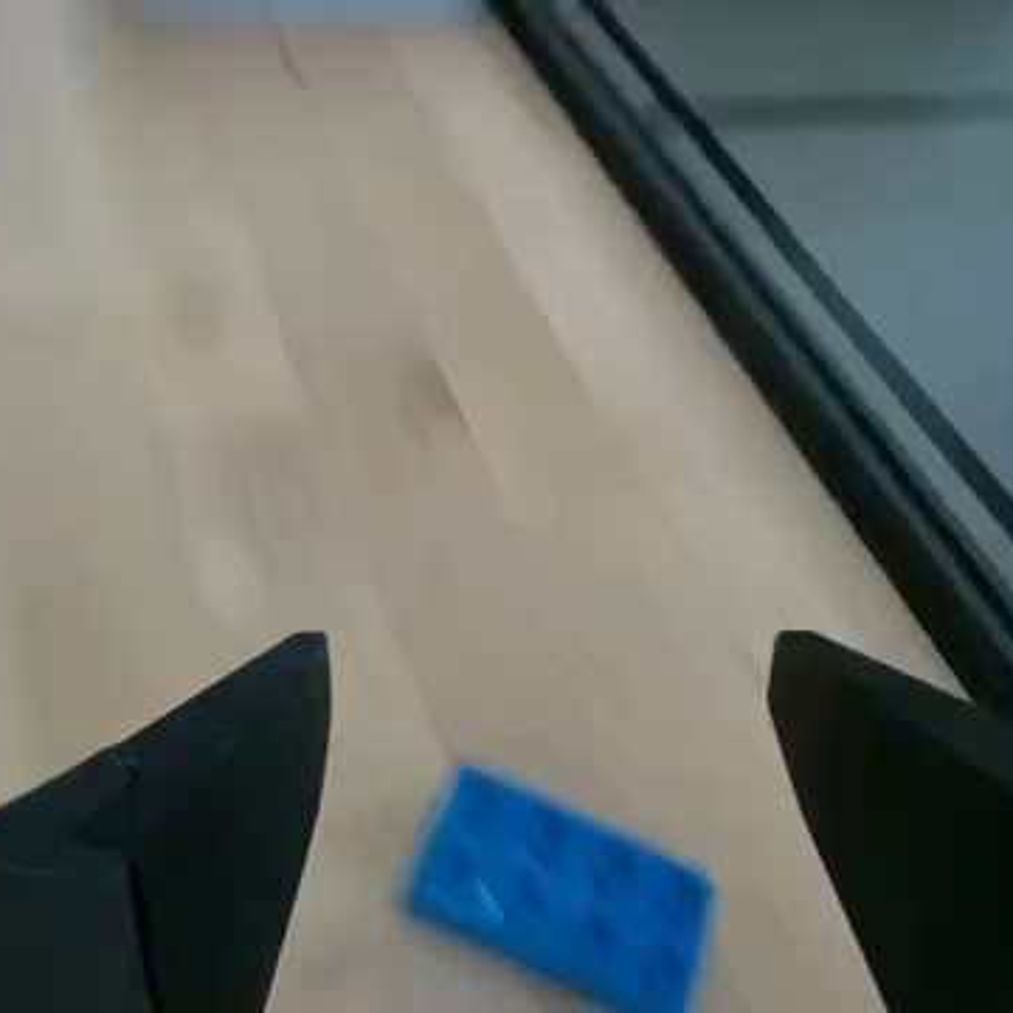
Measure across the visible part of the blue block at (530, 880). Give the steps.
True size: about 6.5 cm
Edge pixels: (424, 831), (702, 961)
Apparent size = sqrt((702 - 424)^2 + (961 - 831)^2) = 307 px
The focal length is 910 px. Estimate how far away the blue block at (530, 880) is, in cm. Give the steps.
Distance from the camera = focal length * true size / apparent size = 910 * 6.5 / 307 = 19.3 cm
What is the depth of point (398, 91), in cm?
40.7
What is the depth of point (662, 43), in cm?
231.2
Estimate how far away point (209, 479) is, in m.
0.266
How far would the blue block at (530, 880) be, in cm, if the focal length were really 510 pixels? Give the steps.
Distance from the camera = focal length * true size / apparent size = 510 * 6.5 / 307 = 10.8 cm
